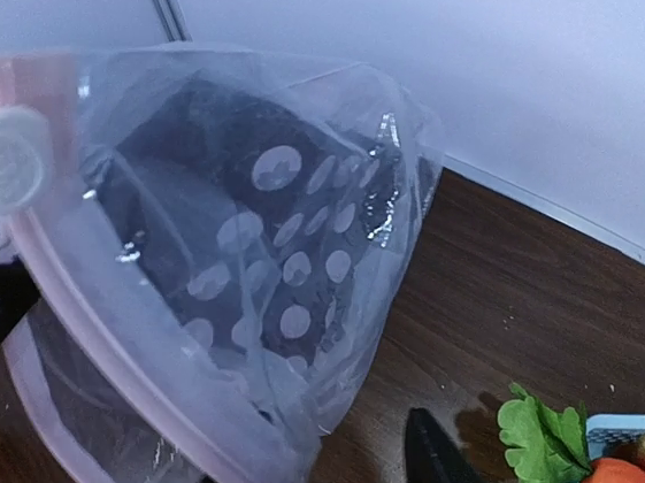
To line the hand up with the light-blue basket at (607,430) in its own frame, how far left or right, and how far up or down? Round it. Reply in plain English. To center the light-blue basket at (607,430) on the tool axis, the gripper moves 21 centimeters to the right and 15 centimeters down.
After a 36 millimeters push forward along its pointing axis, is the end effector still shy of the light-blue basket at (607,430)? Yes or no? yes
